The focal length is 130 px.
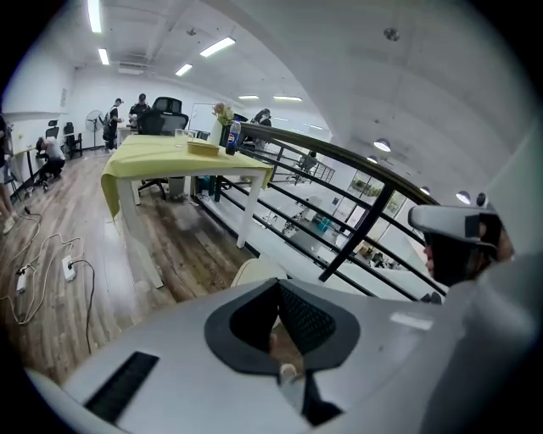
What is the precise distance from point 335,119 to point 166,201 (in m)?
4.486

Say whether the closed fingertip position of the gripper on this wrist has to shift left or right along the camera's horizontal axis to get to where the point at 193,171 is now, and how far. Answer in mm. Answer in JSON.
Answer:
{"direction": "left", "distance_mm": 332}

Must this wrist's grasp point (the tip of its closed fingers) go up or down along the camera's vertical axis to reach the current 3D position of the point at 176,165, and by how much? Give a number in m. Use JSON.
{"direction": "up", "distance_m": 0.238}

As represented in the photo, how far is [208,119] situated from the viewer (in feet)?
10.337

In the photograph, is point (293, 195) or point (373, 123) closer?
point (293, 195)

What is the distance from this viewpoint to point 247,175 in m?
0.728

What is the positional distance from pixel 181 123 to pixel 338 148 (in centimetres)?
160.9

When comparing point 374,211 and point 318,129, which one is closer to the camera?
point 374,211

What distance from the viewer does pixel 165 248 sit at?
33.27 inches

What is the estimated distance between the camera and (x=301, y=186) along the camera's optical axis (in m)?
3.912

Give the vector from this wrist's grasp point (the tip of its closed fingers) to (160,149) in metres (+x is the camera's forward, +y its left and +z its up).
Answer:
(0.332, 0.534, 0.367)

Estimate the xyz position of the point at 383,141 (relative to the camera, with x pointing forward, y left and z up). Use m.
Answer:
(2.473, -2.876, 1.993)

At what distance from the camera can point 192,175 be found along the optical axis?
468 millimetres

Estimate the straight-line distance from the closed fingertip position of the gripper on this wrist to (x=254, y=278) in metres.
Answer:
0.457

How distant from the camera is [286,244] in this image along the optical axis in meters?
1.257

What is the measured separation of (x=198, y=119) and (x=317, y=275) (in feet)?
16.728

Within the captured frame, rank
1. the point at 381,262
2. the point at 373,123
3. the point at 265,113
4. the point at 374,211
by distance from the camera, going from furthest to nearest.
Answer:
the point at 381,262 → the point at 373,123 → the point at 265,113 → the point at 374,211

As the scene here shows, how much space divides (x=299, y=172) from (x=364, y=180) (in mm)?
6994

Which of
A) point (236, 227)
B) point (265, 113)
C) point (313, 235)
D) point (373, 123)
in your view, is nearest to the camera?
point (313, 235)

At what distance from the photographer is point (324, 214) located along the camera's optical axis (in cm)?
83.4

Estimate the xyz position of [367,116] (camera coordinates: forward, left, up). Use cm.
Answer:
(266.1, -273.9, 292.6)

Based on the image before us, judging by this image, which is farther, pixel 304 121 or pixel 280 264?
pixel 304 121

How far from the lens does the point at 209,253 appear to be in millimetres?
992

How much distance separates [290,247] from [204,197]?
120.7 cm

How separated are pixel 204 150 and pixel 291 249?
1.063 m

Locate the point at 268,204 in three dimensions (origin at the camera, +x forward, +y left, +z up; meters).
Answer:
(1.085, 0.044, 0.102)

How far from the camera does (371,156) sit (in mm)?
4823
